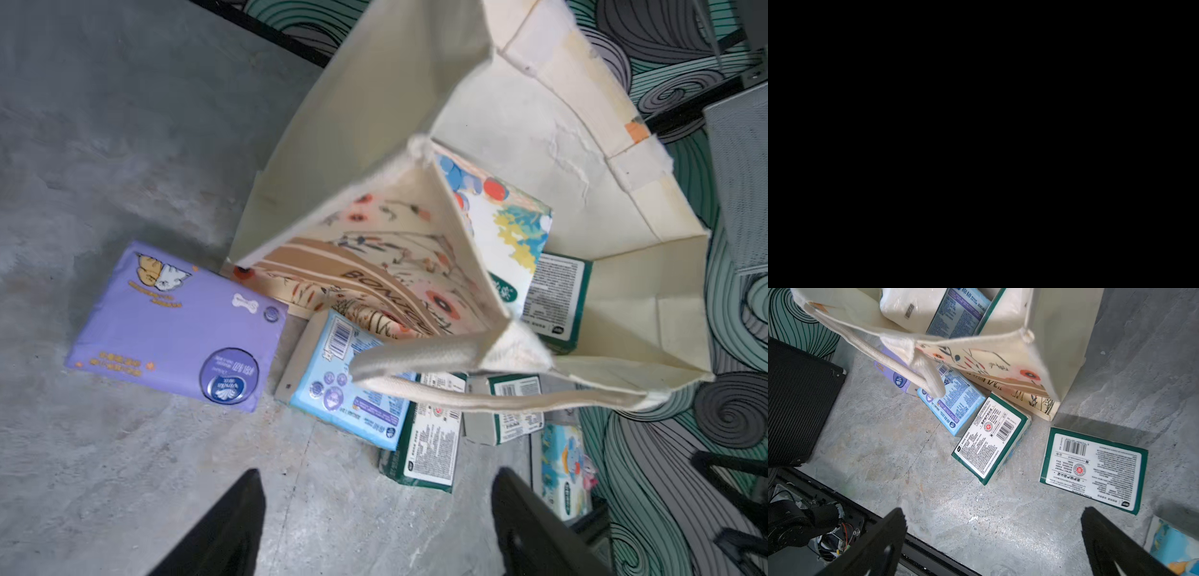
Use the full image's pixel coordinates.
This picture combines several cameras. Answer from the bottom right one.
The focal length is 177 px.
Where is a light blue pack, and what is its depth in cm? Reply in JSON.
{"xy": [954, 399], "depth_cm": 36.6}
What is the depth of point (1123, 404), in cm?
33.2
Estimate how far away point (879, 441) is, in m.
0.47
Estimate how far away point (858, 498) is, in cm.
46.1
